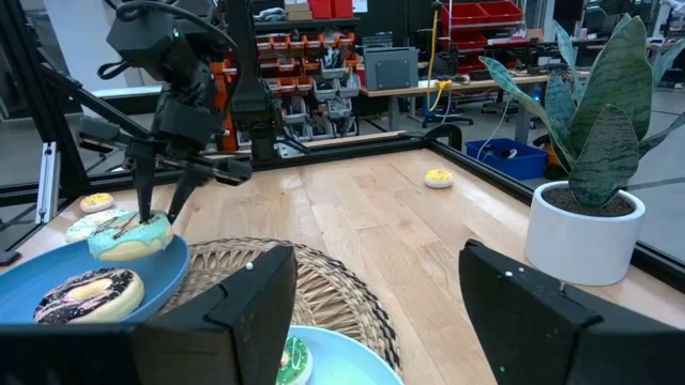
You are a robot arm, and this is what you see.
### State the up/down offset of the donut seen at (99,295) from the gripper's pointing line in the tool frame. Report lengths in m. Roughly is fine.
A correction of 0.14m down.

### Is the plant pot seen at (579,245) less than 0.5m from the gripper's fingertips?
yes

### find the forward offset of the light blue plate seen at (39,274) from the fingertips along the tool axis
Report lengths in m. Roughly is fine.
Around 0.22m forward.

### need to line up on the light blue plate seen at (39,274), how much each way
Report lengths in m. Roughly is fine.
Jog 0.34m left and 0.15m down.

### How big is the sideways gap from the hand to the donut seen at (99,295), and which way (m)? Roughly is fine.
0.23m left, roughly.

